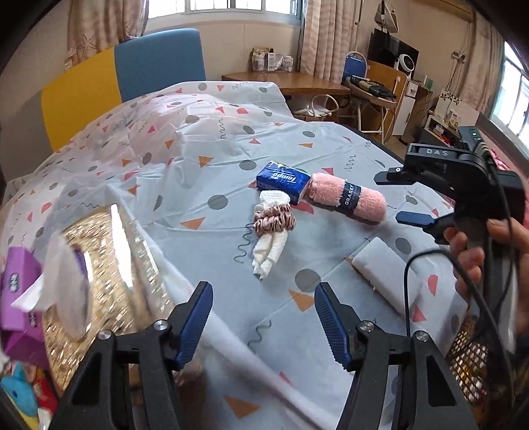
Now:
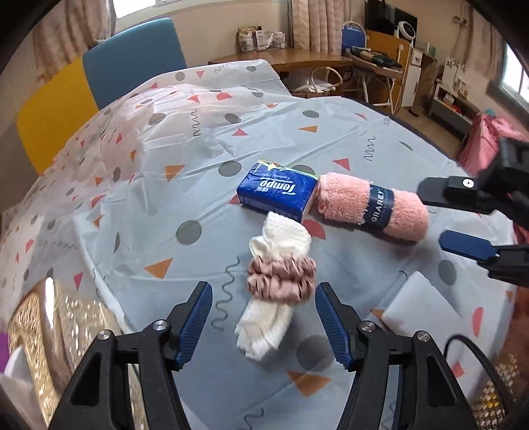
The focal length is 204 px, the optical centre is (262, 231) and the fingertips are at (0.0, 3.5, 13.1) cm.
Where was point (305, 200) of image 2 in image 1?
[302, 187]
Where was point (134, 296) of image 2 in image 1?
[171, 240]
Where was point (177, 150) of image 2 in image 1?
[208, 146]
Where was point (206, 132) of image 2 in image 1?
[230, 137]
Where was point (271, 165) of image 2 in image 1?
[280, 164]
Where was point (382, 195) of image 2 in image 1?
[352, 188]
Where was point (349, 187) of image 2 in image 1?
[331, 181]
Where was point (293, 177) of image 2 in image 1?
[294, 173]
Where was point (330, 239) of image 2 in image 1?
[316, 214]
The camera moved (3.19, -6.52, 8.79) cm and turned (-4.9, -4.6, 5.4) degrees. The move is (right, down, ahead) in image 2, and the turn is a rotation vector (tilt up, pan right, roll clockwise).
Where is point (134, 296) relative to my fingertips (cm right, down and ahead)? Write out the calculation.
In image 1: (171, 240)
Lens distortion: too large to triangulate
Estimated depth ≈ 17.3 cm
Right of the camera ≈ -13.3 cm
Down from the camera ≈ 6.8 cm
Offset = (right, down, depth) − fingertips = (-13.3, 6.8, 17.3) − (0.0, 3.5, 13.1) = (-13.3, 3.3, 4.2) cm
Would the fingertips close on that exact spot? no
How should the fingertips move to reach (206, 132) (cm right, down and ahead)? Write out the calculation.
In image 1: (230, 137)
Lens distortion: large, but it mostly cancels out here
With the camera's turn undone = (230, 137) rotated by (4.9, 4.6, -5.4) degrees = (236, 119)
Parallax in x = 236 − 206 = 30 px
Pixels from centre = 236 − 262 = -26 px
Depth = (focal length × move right − pixels from centre × move ahead) ÷ parallax = (204 × 3.19 − (-26) × 8.79) ÷ 30 = (650.76 − (-228.54)) ÷ 30 = 879.3 ÷ 30 = 29.3 cm
Right of the camera ≈ -9.1 cm
Down from the camera ≈ -16.0 cm
Offset = (right, down, depth) − fingertips = (-9.1, -16.0, 29.3) − (0.0, 3.5, 13.1) = (-9.1, -19.5, 16.2) cm
Would the fingertips close on that exact spot? no
